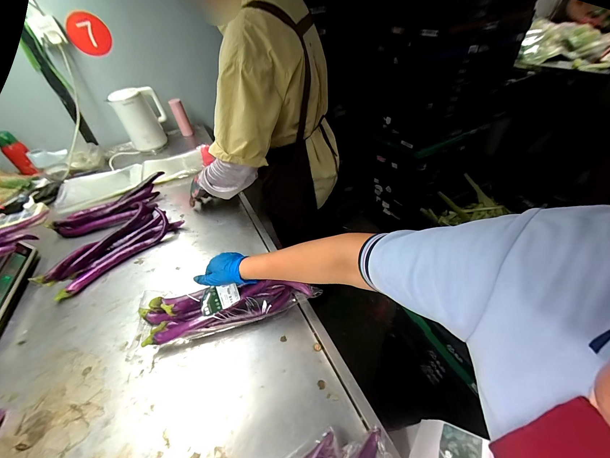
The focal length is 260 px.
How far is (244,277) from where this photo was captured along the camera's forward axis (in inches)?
19.02

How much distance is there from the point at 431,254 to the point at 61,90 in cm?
157.0

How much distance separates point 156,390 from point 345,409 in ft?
1.164

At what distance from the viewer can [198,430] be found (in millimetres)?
440

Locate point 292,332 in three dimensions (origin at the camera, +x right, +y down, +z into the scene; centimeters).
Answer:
(-2.6, 21.9, 55.1)

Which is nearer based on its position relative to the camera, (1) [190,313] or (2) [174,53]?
(1) [190,313]

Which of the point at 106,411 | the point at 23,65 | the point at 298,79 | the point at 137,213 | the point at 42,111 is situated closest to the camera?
the point at 106,411

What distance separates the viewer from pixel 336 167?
931 millimetres

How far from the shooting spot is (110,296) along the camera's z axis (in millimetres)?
663

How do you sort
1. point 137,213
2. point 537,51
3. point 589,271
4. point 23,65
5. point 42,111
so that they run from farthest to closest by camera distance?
point 537,51
point 42,111
point 23,65
point 137,213
point 589,271

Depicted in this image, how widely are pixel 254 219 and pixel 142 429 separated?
1.742 feet

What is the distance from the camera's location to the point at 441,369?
69.0 cm

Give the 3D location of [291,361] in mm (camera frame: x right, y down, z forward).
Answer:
(-25, 257, 504)

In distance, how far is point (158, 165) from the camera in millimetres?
1179

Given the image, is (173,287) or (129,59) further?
(129,59)

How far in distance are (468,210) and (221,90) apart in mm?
1453

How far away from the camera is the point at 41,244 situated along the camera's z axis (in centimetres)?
81.8

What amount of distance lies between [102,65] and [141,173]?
54.6 centimetres

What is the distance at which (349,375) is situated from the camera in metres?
0.465

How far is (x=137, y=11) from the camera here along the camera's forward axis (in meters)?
1.046

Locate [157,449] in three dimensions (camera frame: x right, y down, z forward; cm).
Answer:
(-24.3, 36.3, 42.8)

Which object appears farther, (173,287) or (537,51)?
(537,51)

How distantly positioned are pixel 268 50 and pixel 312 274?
1.601 ft
